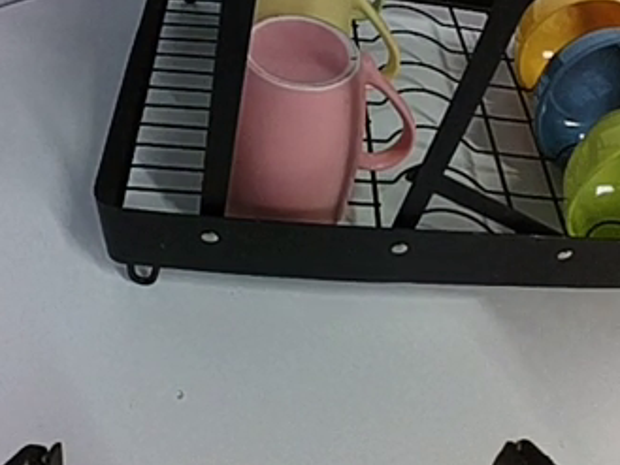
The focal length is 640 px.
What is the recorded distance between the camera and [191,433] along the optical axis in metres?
0.310

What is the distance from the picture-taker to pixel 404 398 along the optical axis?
33.9 cm

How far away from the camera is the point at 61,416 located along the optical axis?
0.990 ft

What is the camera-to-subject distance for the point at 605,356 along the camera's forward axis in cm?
36.8

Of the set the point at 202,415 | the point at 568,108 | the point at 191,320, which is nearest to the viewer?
the point at 202,415

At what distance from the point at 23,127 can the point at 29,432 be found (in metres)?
0.214

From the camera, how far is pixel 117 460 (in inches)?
11.60

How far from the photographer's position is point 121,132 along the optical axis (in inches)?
13.38

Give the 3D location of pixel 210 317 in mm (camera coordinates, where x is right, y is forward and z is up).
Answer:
(-54, 349, -47)

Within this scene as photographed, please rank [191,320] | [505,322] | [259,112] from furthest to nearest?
[505,322] > [191,320] > [259,112]

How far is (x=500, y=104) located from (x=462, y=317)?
0.179 meters

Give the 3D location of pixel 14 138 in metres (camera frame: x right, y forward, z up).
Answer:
(-0.200, 0.399, 0.060)

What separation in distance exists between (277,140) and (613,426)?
0.838ft

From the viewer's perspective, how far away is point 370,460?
1.034 feet

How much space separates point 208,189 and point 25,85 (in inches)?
8.98

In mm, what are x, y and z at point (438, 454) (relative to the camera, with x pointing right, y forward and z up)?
(67, 321, -118)

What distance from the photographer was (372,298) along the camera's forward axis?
372mm

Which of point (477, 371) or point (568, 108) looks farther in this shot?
point (568, 108)

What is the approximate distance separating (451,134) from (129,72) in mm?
199

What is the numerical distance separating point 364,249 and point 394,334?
64 millimetres

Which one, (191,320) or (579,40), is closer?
(191,320)

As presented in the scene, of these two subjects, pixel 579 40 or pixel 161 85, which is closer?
pixel 579 40

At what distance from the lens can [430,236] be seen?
0.316 m
